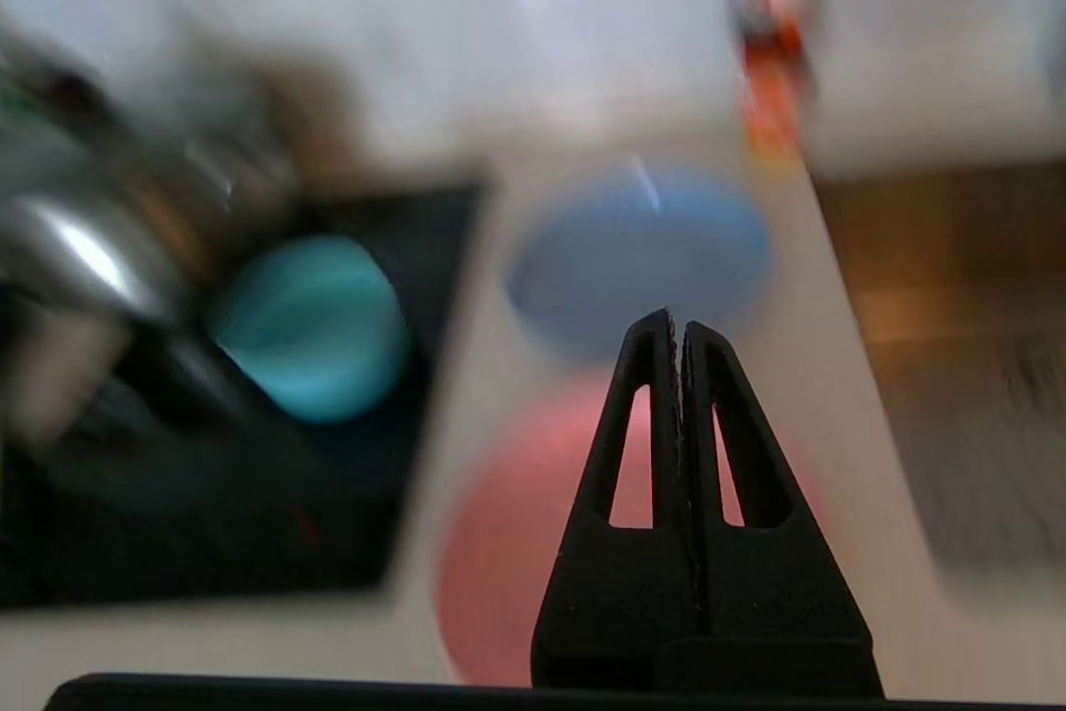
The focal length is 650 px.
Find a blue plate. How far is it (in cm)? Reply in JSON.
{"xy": [639, 252], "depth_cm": 52.7}
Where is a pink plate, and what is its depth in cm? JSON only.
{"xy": [523, 553], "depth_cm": 36.1}
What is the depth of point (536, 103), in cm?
66.6
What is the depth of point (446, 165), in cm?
67.9
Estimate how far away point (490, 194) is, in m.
0.63
